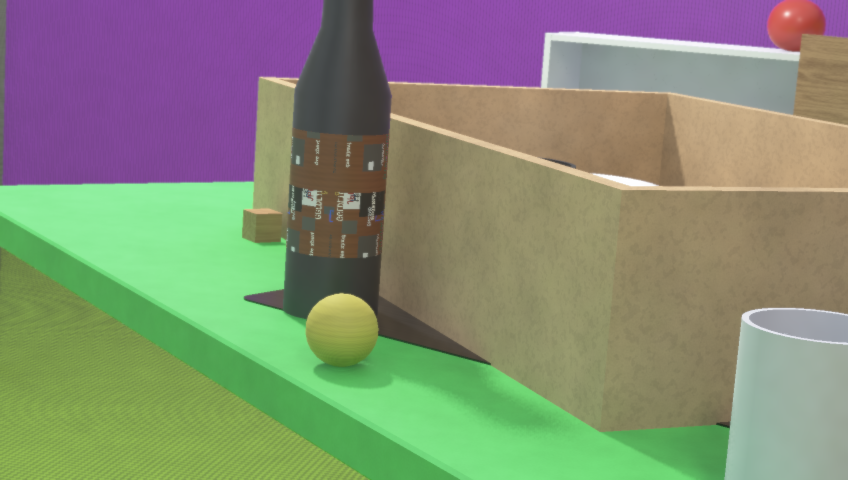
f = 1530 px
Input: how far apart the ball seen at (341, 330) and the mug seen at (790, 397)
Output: approximately 270 mm
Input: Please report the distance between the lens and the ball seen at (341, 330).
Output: approximately 819 mm
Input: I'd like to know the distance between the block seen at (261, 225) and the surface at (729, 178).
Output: approximately 414 mm
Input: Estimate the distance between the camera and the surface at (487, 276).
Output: approximately 868 mm
